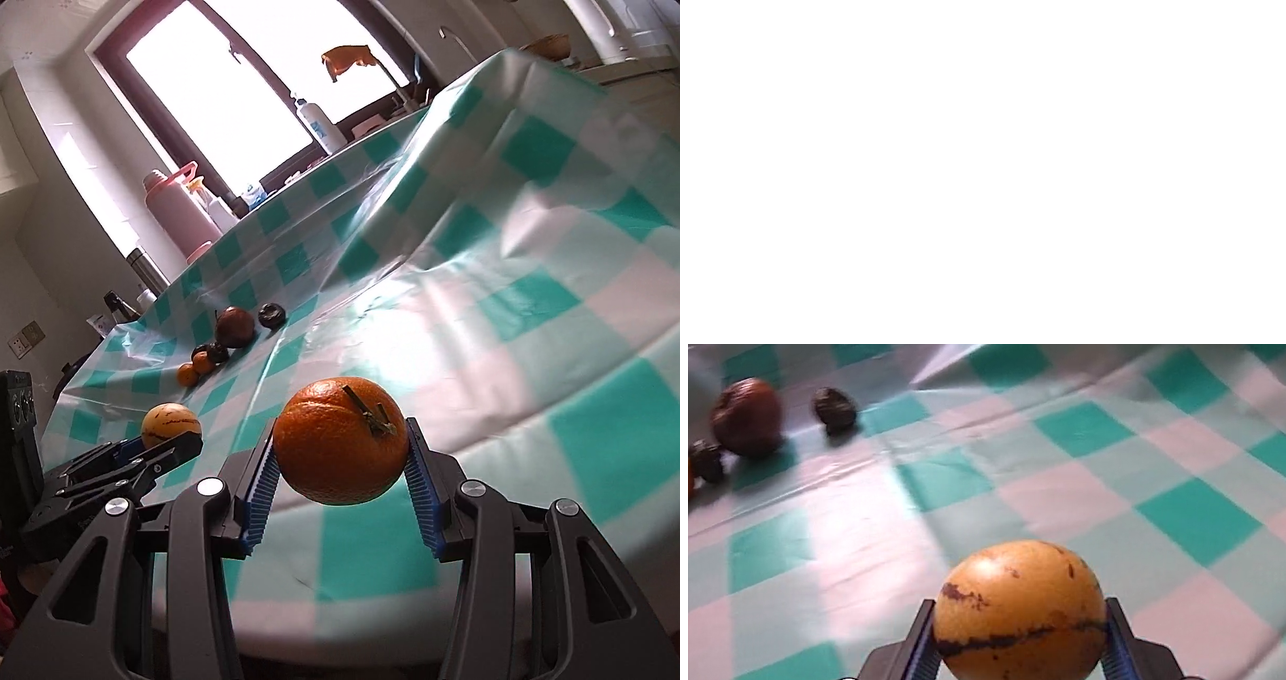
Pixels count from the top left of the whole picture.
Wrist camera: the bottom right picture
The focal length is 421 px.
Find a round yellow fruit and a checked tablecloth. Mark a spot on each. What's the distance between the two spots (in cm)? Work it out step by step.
Round yellow fruit: at (1017, 615), depth: about 9.2 cm
Checked tablecloth: at (1091, 441), depth: about 28.4 cm
Difference in the image plane: about 8.5 cm
Depth difference = 28.4 - 9.2 = 19.2 cm
Straight-line distance = sqrt(difference in the image plane^2 + depth difference^2) = sqrt(8.5^2 + 19.2^2) = 21.0 cm
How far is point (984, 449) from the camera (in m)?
0.282
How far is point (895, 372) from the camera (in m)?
0.367
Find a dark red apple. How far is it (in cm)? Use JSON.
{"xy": [745, 418], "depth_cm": 26.3}
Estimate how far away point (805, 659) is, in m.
0.161
